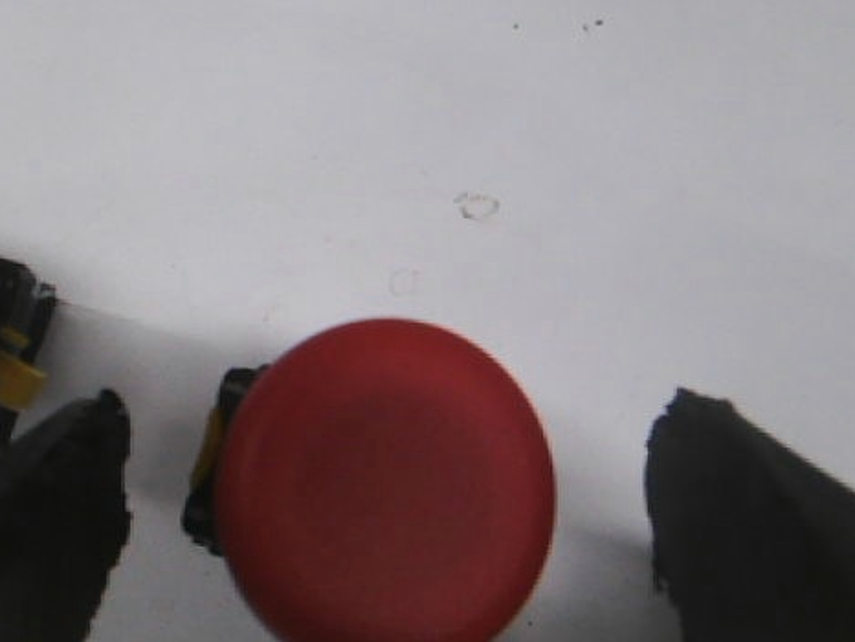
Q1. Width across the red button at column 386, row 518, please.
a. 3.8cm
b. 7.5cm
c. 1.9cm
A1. a.

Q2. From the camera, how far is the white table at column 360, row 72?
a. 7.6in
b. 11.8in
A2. a.

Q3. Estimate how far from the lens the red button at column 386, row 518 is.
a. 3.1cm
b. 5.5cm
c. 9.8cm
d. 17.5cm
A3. c.

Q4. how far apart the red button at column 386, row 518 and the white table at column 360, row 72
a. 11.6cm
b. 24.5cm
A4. a.

